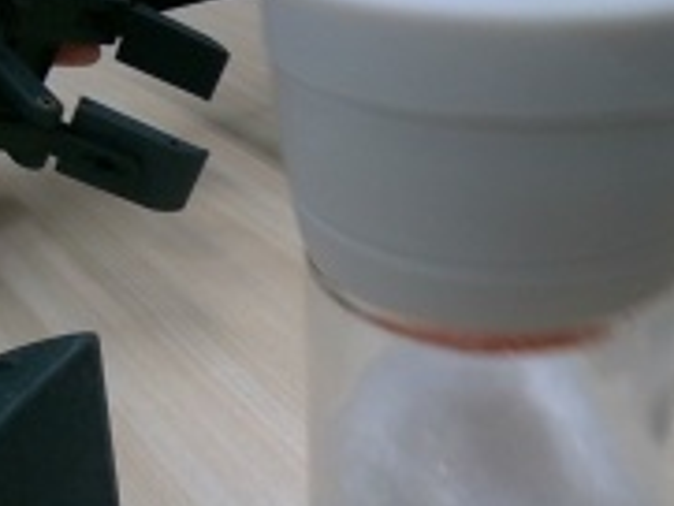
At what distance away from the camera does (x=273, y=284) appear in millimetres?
255

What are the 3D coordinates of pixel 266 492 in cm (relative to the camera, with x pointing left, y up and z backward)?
(1.6, -5.5, -18.5)

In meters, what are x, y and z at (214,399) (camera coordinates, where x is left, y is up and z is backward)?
(0.031, -0.038, -0.212)

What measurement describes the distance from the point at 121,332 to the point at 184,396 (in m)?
0.035

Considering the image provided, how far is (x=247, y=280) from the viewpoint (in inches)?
10.10

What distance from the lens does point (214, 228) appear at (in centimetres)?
28.2

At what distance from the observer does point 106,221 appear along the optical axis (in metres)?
0.290

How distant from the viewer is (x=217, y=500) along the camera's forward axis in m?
0.184

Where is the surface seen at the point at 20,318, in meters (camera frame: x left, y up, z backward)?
(0.091, -0.020, -0.245)

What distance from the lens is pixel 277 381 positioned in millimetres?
217

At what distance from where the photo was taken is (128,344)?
232mm

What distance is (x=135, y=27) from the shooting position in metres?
0.277

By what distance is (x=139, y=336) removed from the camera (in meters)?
0.234
